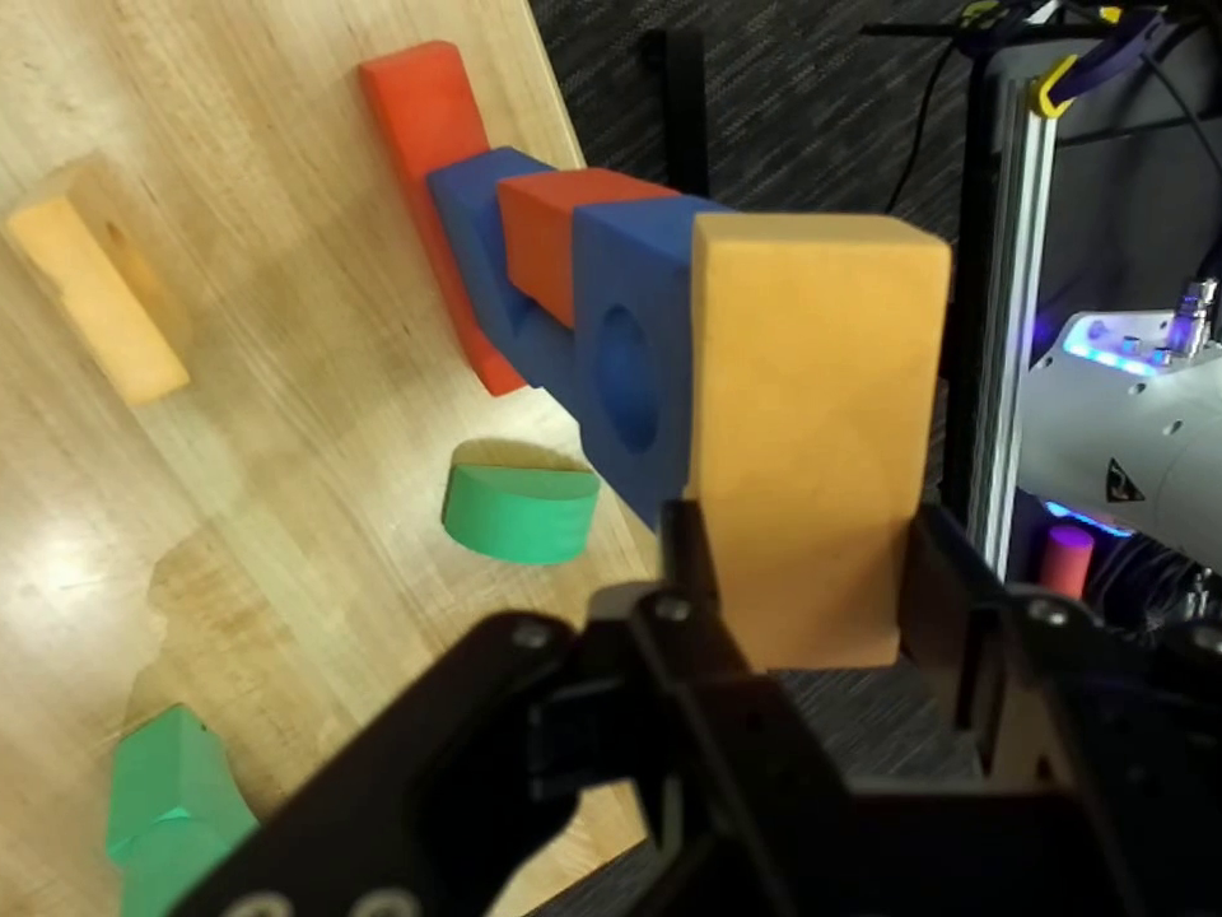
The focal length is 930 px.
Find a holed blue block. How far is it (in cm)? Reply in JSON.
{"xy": [632, 233], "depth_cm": 22.3}
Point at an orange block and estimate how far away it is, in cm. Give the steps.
Location: (541, 195)
Opposite edges: (513, 283), (603, 169)
Size in the image = √((603 - 513)² + (283 - 169)²) = 145 px
Physical size ≈ 4.9 cm
Distance from the camera = focal length × physical size / size in the image = 930 × 4.9 / 145 = 31.4 cm
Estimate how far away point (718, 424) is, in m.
0.16
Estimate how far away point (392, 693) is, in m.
0.53
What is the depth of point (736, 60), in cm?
150.0
